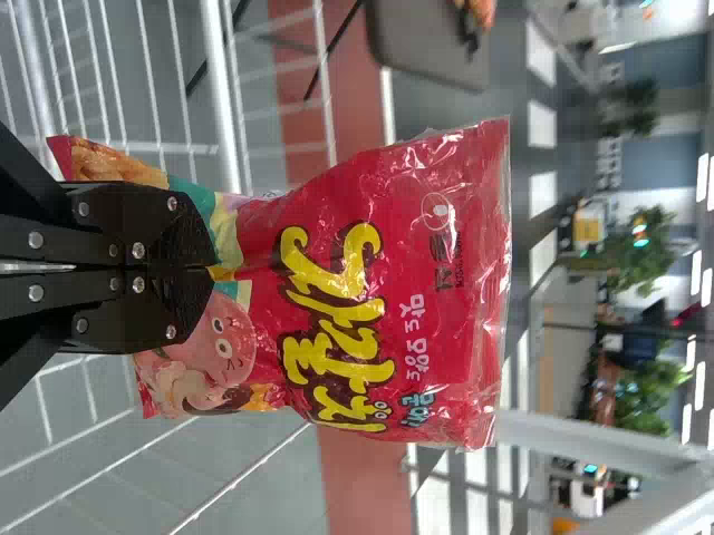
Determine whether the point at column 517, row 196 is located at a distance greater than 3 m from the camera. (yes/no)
Yes.
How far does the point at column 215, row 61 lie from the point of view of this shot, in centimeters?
Approx. 32.1 cm.
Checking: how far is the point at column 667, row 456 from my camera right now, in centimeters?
Approx. 21.3 cm.
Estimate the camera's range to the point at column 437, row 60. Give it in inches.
Approx. 43.3 in.
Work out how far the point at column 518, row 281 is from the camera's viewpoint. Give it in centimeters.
Approx. 480.2 cm.
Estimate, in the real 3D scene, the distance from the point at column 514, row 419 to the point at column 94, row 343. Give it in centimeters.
Approx. 22.3 cm.
